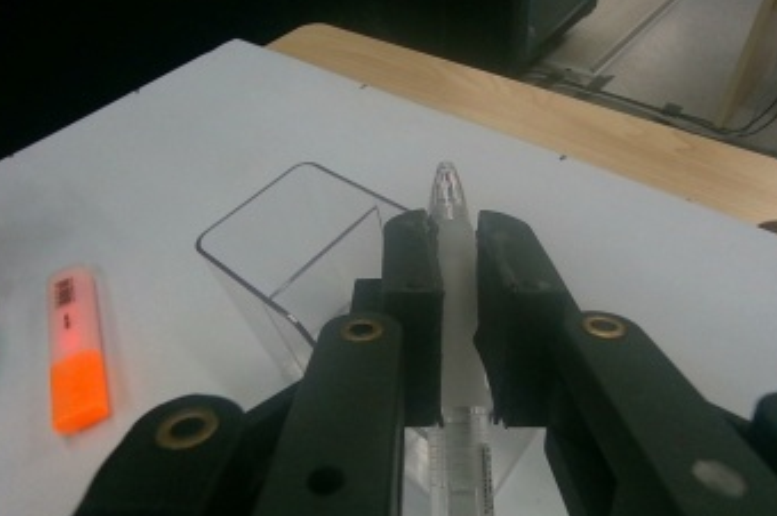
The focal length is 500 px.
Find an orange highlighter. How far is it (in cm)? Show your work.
Location: (81, 389)
Edges: (52, 351), (102, 347)
Apparent size = sqrt((102 - 52)^2 + (351 - 347)^2) = 50 px
Physical size ≈ 2.6 cm
Depth = focal length * physical size / apparent size = 500 * 2.6 / 50 = 26.0 cm
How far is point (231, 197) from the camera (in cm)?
36.8
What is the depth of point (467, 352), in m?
0.091
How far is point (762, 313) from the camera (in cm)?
26.1
